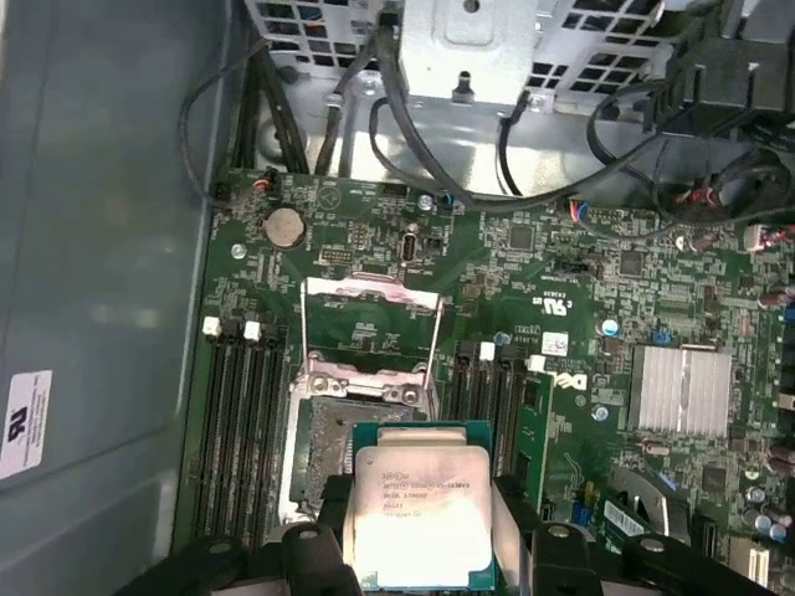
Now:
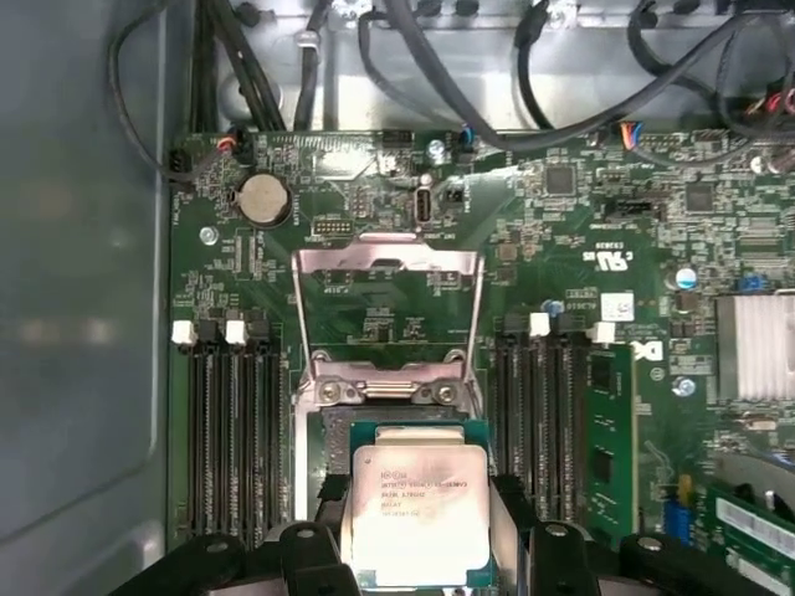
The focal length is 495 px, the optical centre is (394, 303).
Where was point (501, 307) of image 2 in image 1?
[462, 333]
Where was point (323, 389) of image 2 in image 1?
[314, 382]
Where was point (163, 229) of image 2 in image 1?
[203, 242]
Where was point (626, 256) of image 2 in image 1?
[567, 304]
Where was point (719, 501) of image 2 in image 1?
[607, 502]
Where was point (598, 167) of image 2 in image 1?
[553, 230]
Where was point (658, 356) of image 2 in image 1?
[583, 387]
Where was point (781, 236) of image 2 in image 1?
[693, 302]
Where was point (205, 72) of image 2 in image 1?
[249, 118]
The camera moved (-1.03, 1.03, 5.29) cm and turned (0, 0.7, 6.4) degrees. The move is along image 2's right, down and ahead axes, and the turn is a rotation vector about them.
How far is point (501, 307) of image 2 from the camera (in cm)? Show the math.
Same point in image 1: (462, 333)
Lens distortion: small
Corrected for the turn = (462, 333) rotated by (0, -0.7, -6.4) degrees = (459, 326)
Disparity in x = 459 - 501 = -42 px
Pixels from centre = 459 - 394 = 65 px
Depth = (focal length · move right - pixels from centre · move ahead) / disparity = (495 · (-1.03) - 65 · 5.29) / (-42) = (-509.85 - 343.85) / (-42) = -853.7 / (-42) = 20.3 cm
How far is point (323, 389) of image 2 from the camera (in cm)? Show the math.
Same point in image 1: (314, 382)
Lens distortion: small
Corrected for the turn = (314, 382) rotated by (0, -0.7, -6.4) degrees = (317, 391)
Disparity in x = 317 - 323 = -6 px, too small to triangulate
Depth by eye ≈ 19.7 cm
